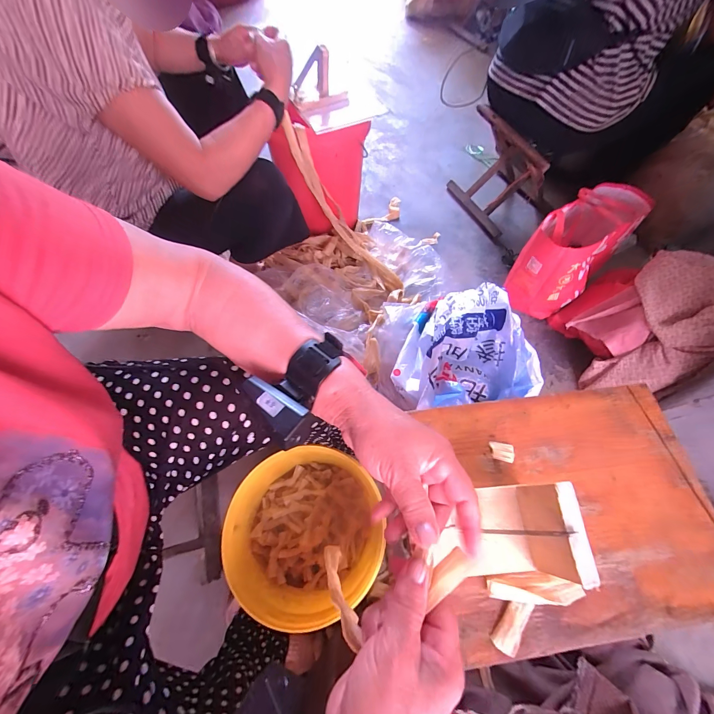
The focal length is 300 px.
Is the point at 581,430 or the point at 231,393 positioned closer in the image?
the point at 231,393

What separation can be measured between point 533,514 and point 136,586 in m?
0.440

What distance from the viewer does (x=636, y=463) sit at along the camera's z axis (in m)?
0.347

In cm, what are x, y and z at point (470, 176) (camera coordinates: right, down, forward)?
(41.8, -66.8, 111.8)

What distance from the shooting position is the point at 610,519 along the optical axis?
1.068ft

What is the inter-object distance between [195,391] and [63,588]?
0.176 m

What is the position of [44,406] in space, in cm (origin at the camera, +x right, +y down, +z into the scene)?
(-18.8, 3.0, 18.2)

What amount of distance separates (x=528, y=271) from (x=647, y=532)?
24.47 inches

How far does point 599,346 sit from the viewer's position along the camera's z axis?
0.745 meters

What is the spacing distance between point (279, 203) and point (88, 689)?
0.756 meters

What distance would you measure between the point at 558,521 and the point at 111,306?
0.391 meters

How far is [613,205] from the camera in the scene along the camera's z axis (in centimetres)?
75.8

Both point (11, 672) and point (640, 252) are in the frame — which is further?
point (640, 252)

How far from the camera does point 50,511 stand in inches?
7.39

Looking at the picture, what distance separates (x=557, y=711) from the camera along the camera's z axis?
40.6 centimetres

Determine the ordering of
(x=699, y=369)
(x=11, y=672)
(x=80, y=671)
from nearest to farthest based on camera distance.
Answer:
(x=11, y=672) < (x=80, y=671) < (x=699, y=369)

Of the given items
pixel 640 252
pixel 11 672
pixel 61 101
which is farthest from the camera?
pixel 640 252

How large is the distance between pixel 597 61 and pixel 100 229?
1.012 m

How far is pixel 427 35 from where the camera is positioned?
1645mm

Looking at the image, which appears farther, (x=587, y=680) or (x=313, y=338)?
(x=587, y=680)

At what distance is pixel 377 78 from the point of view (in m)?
1.358

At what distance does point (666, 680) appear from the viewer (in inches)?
18.31

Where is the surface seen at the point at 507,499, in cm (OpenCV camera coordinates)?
(15.9, 15.1, 32.1)
